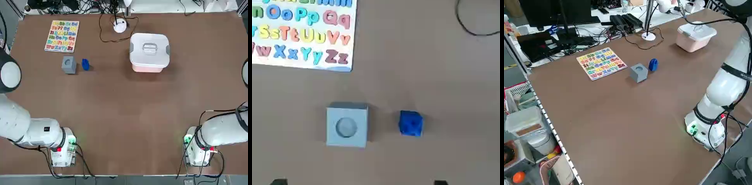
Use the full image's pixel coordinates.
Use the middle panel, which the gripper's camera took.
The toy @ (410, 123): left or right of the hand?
Right
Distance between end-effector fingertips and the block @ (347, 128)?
Roughly 427 millimeters
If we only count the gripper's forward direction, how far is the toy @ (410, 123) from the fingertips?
Roughly 406 millimeters
